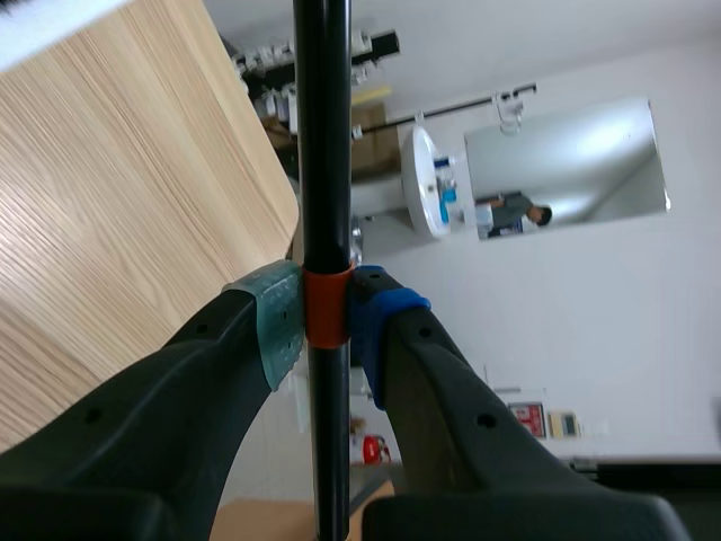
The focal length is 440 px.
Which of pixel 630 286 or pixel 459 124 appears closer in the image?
pixel 630 286

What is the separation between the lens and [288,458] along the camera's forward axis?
6.502 ft

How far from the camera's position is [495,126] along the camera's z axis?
2.39 metres

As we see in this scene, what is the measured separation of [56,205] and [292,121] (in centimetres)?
184.8

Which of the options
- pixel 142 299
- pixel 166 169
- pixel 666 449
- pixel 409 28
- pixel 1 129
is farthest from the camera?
pixel 666 449

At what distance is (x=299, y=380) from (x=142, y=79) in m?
1.93

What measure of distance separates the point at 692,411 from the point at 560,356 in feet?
2.07

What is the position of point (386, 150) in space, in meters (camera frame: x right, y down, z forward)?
(0.104, -0.637, 2.393)

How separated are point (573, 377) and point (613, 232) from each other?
2.483 ft

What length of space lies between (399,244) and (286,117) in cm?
91.7

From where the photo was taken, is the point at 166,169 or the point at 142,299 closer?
the point at 142,299

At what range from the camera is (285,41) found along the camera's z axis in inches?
70.69

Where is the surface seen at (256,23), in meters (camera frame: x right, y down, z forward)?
(-0.429, -0.943, 1.682)

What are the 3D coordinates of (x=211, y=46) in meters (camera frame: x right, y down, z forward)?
(-0.184, -0.260, 0.513)

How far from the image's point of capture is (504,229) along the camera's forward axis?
93.11 inches

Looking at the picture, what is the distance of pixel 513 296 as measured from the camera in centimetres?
233.1

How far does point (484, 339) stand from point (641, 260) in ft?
2.83

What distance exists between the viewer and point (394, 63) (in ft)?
6.81

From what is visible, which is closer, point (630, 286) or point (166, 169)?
point (166, 169)

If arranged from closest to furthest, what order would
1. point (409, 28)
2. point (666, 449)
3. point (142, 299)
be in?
point (142, 299)
point (409, 28)
point (666, 449)

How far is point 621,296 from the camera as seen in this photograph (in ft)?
7.15

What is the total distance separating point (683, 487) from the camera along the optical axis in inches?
81.53

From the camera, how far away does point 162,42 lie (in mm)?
432
